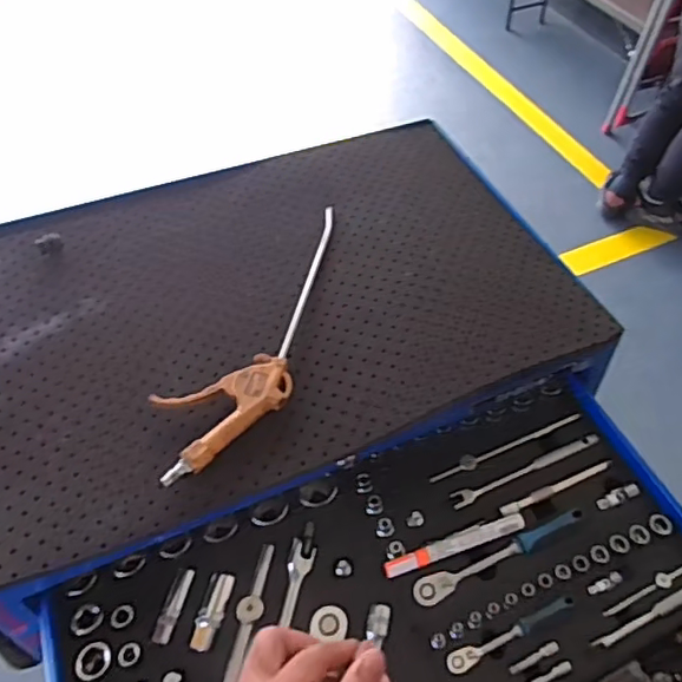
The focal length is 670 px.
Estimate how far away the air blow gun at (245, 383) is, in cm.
71.5
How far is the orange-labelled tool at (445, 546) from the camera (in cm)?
64.6
